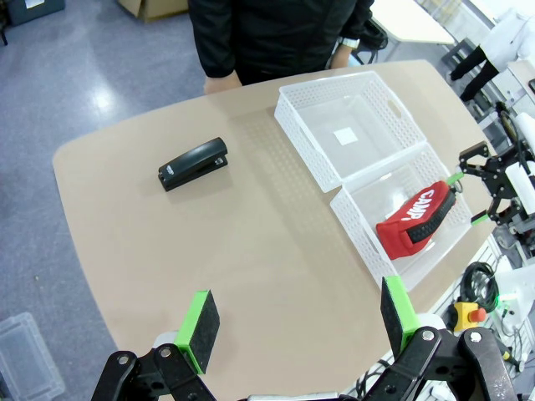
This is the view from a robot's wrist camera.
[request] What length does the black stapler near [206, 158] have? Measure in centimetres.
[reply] 11.6 centimeters.
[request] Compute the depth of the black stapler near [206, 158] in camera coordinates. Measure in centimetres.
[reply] About 46.8 centimeters.
